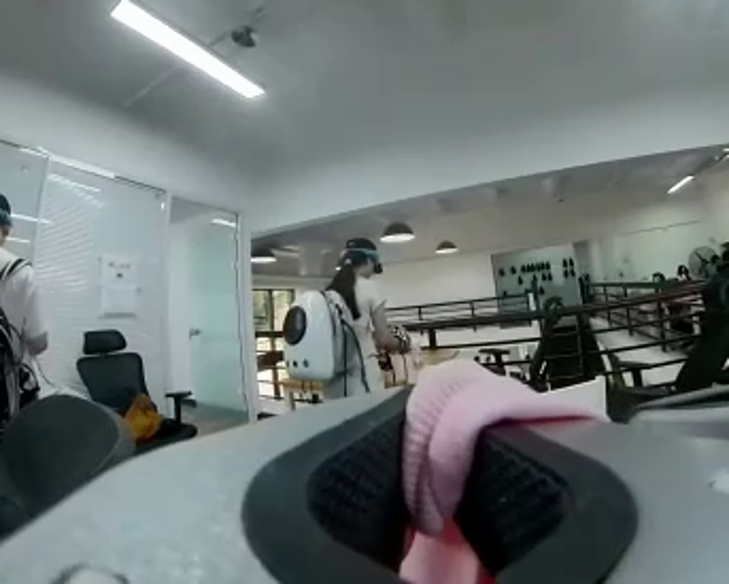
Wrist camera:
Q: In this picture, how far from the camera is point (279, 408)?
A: 3.93 meters
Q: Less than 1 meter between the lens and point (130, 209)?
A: no
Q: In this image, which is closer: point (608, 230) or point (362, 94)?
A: point (362, 94)
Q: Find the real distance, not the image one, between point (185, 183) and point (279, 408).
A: 2.75 meters
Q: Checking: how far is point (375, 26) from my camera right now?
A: 2.39 meters
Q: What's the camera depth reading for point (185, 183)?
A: 3.06 meters
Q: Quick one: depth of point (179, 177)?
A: 2.98 meters
